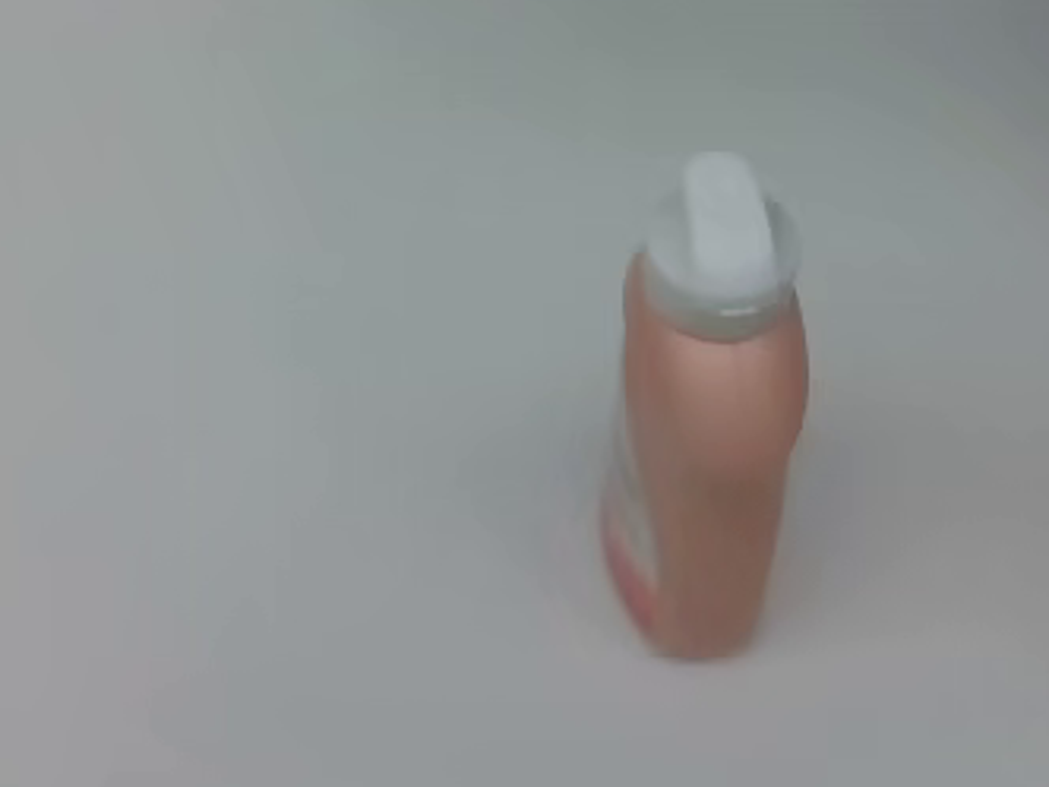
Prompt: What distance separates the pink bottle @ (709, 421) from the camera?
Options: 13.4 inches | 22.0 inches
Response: 13.4 inches

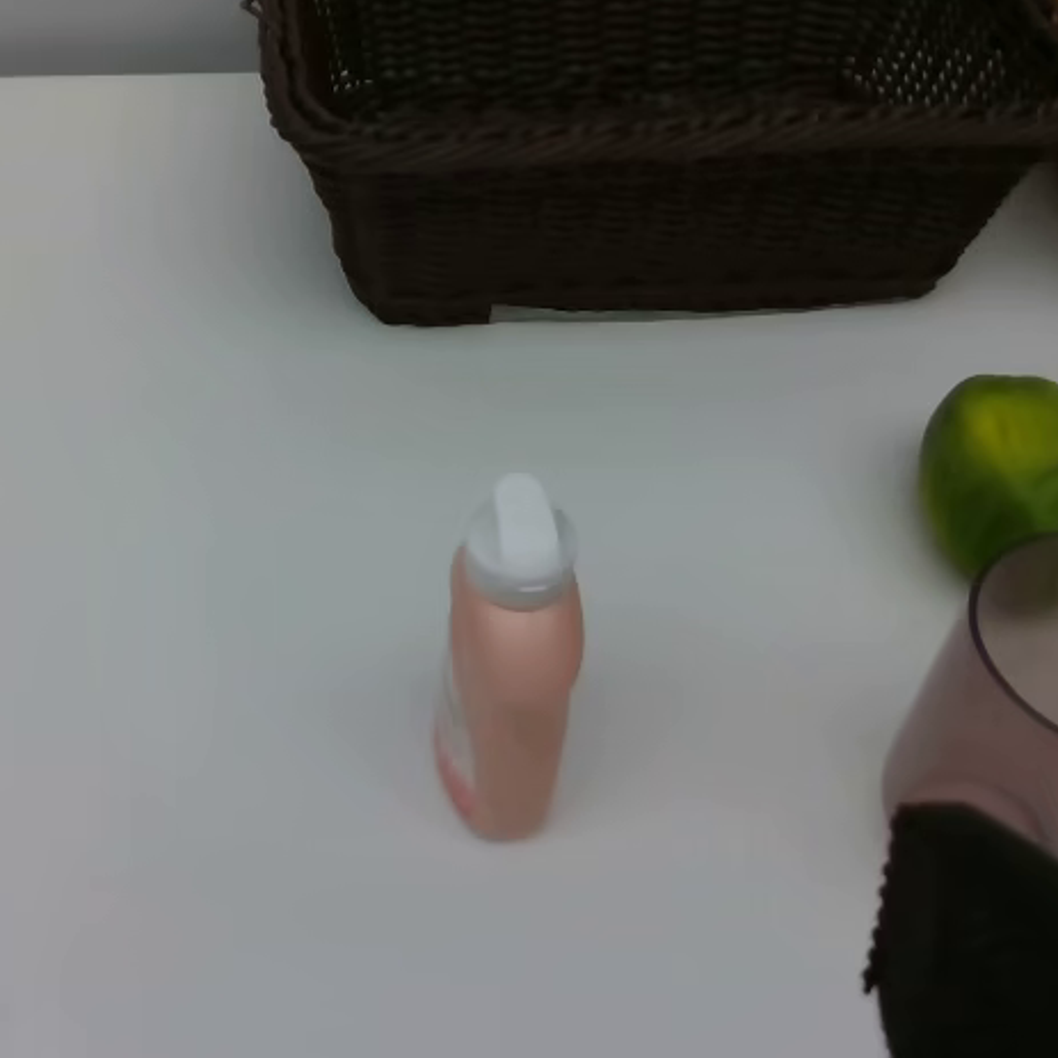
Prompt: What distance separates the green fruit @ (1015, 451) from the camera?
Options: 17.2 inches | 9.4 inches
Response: 17.2 inches

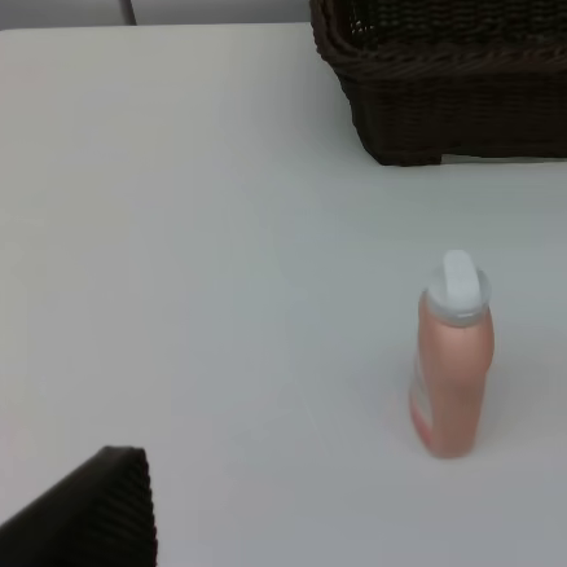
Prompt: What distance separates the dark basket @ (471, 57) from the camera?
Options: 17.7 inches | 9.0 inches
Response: 17.7 inches

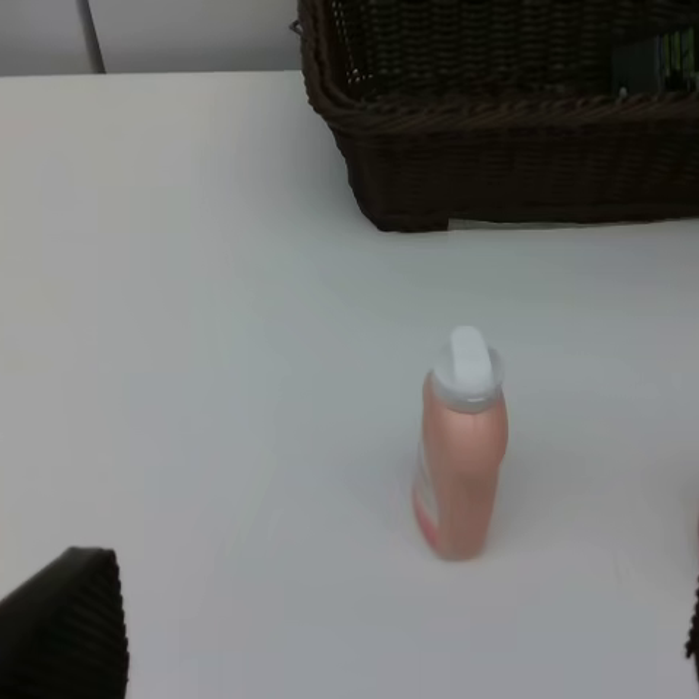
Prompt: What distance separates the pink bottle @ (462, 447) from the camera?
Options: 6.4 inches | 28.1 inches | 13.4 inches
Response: 13.4 inches

